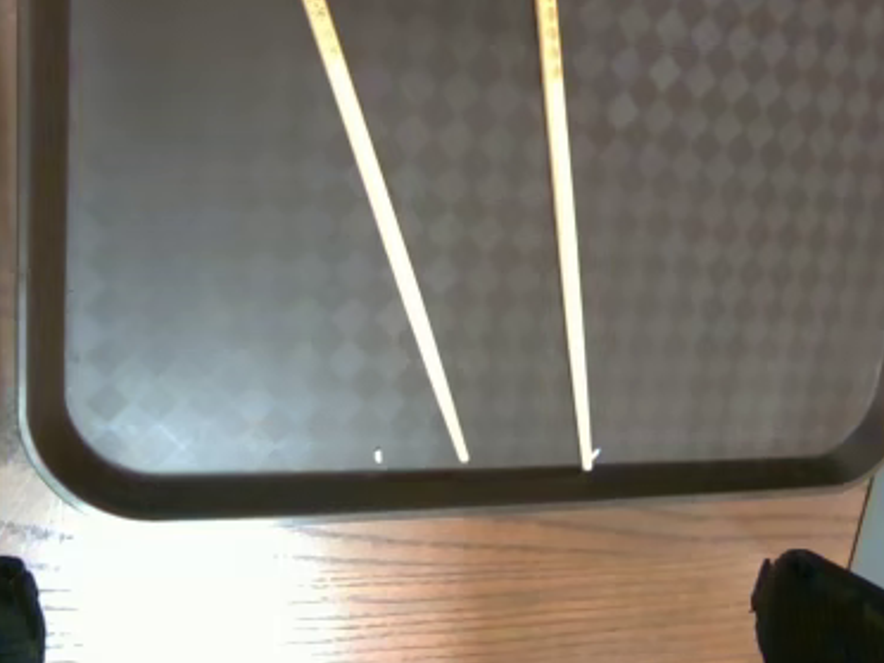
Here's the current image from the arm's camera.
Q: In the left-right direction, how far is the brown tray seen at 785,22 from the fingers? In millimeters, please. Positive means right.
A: 167
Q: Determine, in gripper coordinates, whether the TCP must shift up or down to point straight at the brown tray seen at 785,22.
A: up
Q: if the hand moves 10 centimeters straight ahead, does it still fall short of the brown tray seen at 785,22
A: yes
